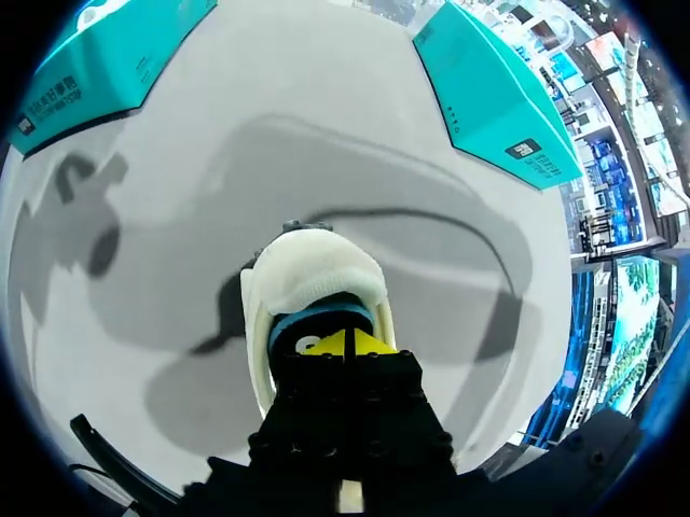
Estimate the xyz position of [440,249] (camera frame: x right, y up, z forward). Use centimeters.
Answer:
(10.2, -0.1, 24.5)

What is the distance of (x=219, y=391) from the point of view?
144 millimetres

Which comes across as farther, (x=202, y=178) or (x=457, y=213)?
(x=457, y=213)

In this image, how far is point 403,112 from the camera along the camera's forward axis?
0.260 m

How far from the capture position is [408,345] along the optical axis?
0.704 ft

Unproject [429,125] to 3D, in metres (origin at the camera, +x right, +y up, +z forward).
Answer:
(0.111, 0.172, 0.274)

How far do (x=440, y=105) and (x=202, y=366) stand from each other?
1.468 ft

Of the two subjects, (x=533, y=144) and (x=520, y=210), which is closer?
(x=533, y=144)

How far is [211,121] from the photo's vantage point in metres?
0.170

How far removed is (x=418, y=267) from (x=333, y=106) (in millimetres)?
201

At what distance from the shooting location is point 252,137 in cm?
18.4

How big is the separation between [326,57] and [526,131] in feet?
0.957

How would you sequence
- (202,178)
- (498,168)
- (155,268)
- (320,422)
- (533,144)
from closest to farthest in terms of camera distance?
(320,422) → (155,268) → (202,178) → (533,144) → (498,168)

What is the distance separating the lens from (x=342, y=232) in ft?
0.673

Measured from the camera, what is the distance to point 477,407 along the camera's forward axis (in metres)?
0.246

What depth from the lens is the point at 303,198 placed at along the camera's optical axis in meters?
0.196

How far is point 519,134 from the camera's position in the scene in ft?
0.730

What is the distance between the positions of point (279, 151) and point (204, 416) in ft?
0.846

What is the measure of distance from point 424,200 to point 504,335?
0.820 feet

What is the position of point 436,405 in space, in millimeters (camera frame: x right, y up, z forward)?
(106, -195, 219)

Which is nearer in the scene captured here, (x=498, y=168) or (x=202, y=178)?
(x=202, y=178)

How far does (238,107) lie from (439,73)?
0.315 metres

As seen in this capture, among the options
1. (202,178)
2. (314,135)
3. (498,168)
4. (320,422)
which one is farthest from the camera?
(498,168)
